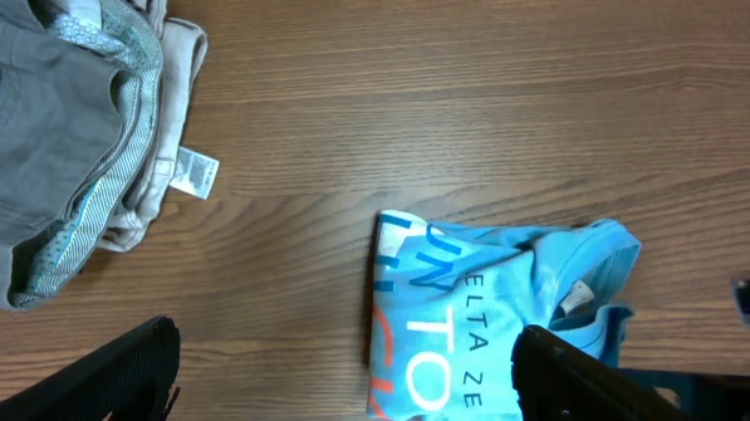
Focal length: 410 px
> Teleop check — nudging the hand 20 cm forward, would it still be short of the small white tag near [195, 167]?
yes
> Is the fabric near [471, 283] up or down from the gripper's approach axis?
down
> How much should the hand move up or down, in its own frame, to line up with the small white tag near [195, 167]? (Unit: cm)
down 6.6 cm
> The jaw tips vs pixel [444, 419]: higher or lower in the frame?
higher
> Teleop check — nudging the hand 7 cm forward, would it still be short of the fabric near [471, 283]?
yes
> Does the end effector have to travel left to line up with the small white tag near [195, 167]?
yes
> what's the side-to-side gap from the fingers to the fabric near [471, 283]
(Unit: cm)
right 9.1 cm
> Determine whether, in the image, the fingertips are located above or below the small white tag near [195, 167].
below
